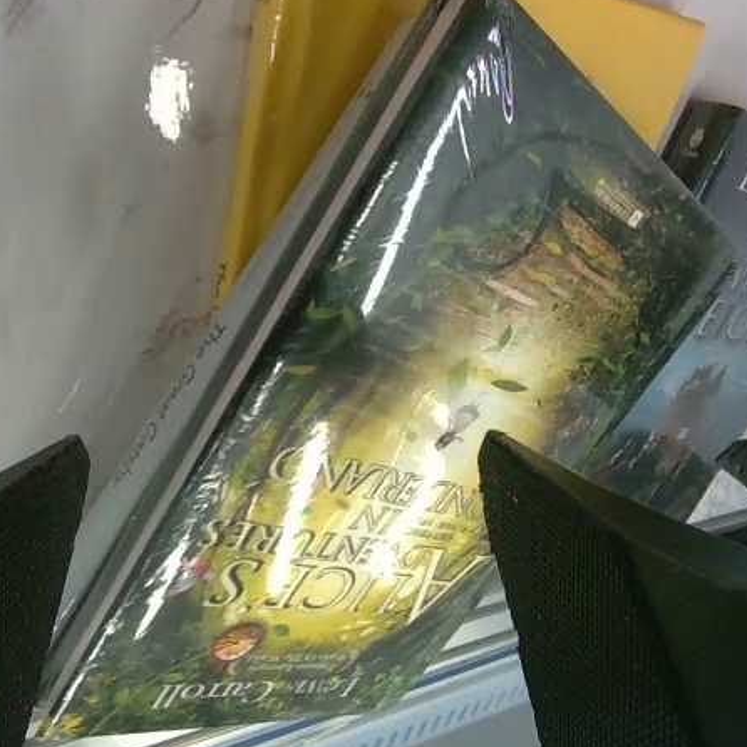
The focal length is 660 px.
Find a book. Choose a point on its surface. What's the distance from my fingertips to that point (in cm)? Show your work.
Where the fingertips would meet: at (278, 449), depth ≈ 14.9 cm
Book: at (504, 265), depth ≈ 16.2 cm
Forward = object depth - fingertip depth = 16.2 - 14.9 = 1.3 cm
Right of the fingertips ≈ 5.6 cm
Down from the fingertips ≈ -4.4 cm
Distance = √(forward² + right² + down²) = √(1.3² + 5.6² + (-4.4)²) = 7.2 cm
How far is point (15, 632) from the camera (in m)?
0.112
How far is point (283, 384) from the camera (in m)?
0.149
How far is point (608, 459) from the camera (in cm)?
29.7
